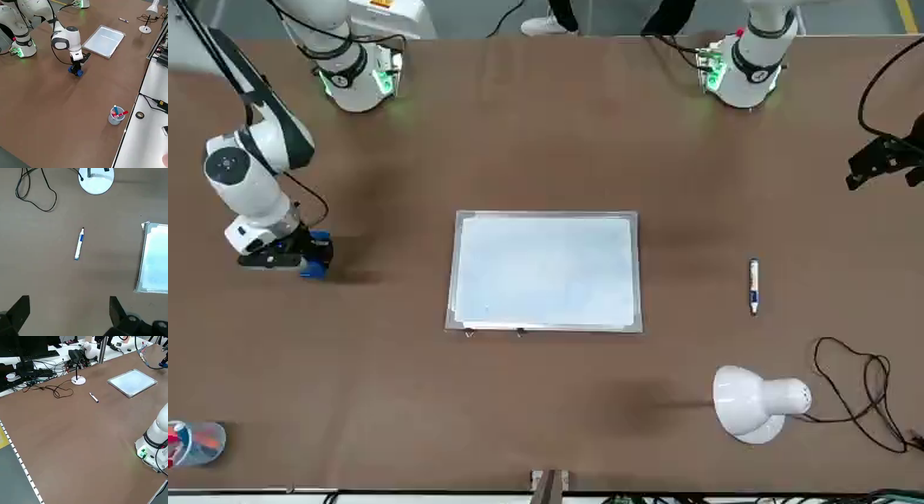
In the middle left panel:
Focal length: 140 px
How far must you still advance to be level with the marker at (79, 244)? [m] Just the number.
0.405

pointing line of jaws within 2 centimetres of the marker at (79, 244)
No.

